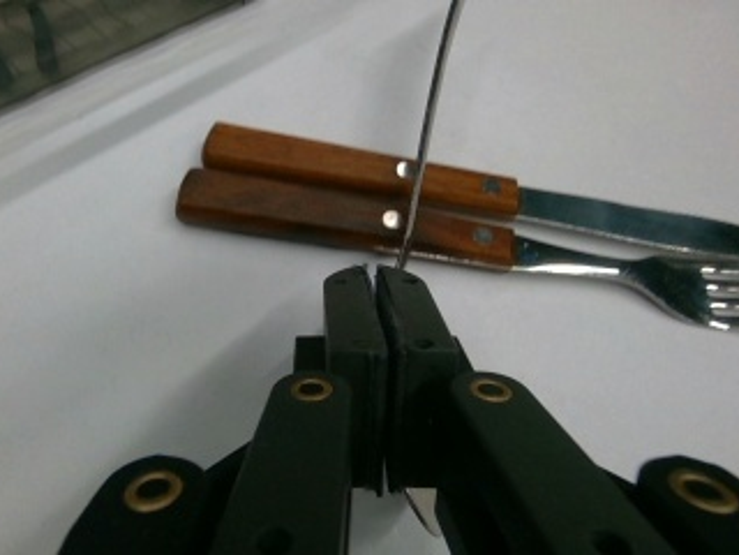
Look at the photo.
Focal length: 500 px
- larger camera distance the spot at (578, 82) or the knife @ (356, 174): spot at (578, 82)
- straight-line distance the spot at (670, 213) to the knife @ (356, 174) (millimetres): 106
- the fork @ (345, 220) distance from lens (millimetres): 143
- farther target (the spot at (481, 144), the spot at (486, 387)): spot at (481, 144)
